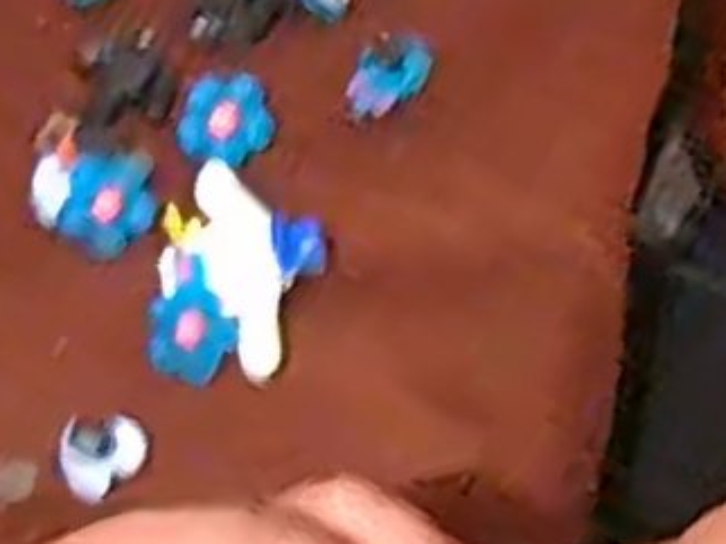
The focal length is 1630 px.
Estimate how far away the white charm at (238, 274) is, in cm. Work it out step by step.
Edges: (220, 162), (262, 385)
Actual size ≈ 5.9 cm
Size in the image = sqrt((262 - 220)^2 + (385 - 162)^2) = 227 px
Depth = focal length * actual size / size in the image = 1630 * 5.9 / 227 = 42.4 cm
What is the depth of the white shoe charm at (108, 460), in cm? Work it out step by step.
Edges: (55, 460), (149, 460)
Actual size ≈ 2.4 cm
Size in the image = 149 - 55 = 94 px
Depth = focal length * actual size / size in the image = 1630 * 2.4 / 94 = 41.6 cm
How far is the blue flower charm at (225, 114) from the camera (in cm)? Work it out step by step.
Edges: (174, 129), (276, 129)
Actual size ≈ 2.7 cm
Size in the image = 276 - 174 = 102 px
Depth = focal length * actual size / size in the image = 1630 * 2.7 / 102 = 43.1 cm
